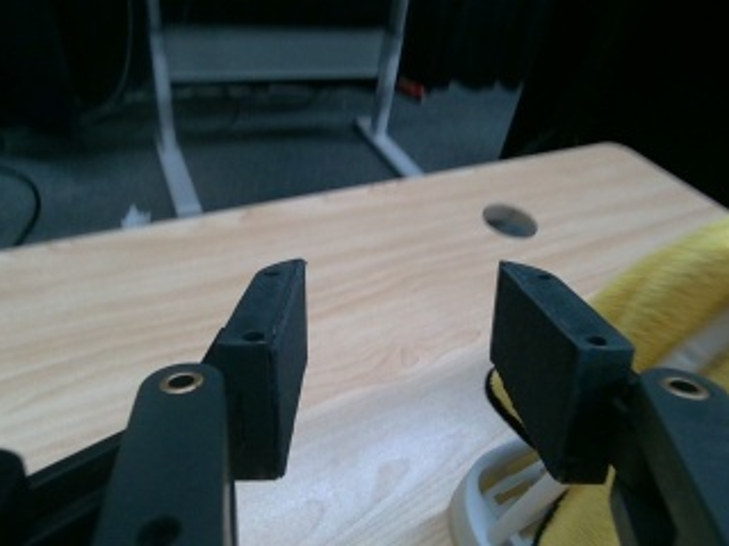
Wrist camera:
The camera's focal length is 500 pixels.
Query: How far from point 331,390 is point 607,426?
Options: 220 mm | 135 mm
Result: 220 mm
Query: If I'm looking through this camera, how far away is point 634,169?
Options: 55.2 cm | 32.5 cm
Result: 55.2 cm
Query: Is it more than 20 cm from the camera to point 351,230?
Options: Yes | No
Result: Yes
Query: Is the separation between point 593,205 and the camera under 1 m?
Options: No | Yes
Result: Yes
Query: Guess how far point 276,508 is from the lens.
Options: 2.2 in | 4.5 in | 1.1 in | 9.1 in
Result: 9.1 in
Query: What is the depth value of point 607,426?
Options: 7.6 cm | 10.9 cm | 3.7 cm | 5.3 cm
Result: 7.6 cm
